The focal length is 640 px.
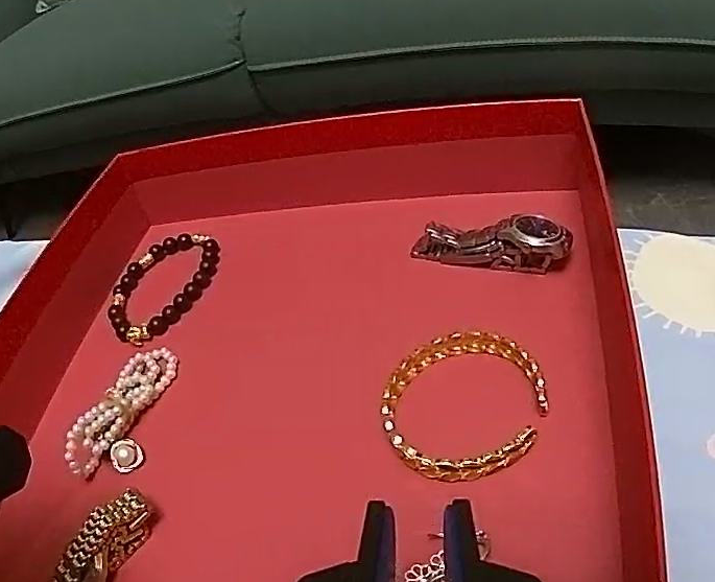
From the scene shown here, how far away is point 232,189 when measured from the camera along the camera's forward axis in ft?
1.086

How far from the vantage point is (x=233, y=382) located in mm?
250

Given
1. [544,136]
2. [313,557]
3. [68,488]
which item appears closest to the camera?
[313,557]

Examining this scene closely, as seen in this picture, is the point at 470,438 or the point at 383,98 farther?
the point at 383,98

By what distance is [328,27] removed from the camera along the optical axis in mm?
757

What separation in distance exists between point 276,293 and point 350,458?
0.099m

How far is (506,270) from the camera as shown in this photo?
263 millimetres

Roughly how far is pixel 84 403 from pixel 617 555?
0.220 meters

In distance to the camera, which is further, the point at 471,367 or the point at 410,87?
the point at 410,87

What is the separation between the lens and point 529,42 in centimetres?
68.2

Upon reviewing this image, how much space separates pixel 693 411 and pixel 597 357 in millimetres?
41

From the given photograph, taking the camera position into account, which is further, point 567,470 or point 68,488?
point 68,488

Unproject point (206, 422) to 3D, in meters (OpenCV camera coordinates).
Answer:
(-0.059, 0.049, 0.238)

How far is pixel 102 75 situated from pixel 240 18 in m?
0.235

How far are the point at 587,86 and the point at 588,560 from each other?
66.4cm

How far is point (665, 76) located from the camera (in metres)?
0.662

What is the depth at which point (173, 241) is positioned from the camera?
0.329 m

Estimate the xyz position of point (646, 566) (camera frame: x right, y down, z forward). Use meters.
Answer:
(0.064, 0.061, 0.124)

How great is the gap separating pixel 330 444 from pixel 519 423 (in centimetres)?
6.5

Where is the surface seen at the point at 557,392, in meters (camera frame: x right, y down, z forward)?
(0.069, 0.034, 0.211)

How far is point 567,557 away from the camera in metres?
0.166

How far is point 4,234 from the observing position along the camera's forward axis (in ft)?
4.347

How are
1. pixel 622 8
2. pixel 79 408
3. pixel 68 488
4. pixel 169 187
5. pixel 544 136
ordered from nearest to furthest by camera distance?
pixel 68 488, pixel 79 408, pixel 544 136, pixel 169 187, pixel 622 8
